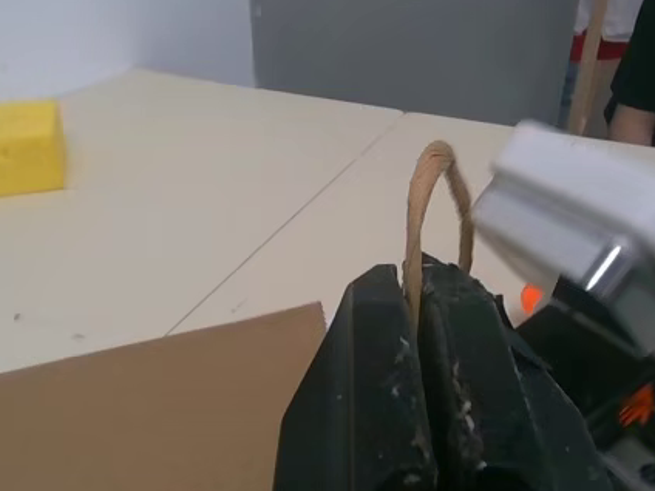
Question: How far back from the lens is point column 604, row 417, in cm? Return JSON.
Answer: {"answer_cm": 13.6}

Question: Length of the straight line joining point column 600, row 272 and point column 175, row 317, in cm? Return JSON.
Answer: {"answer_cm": 28.8}

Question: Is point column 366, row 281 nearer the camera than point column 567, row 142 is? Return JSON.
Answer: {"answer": true}

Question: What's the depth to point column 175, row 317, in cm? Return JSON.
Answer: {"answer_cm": 35.6}

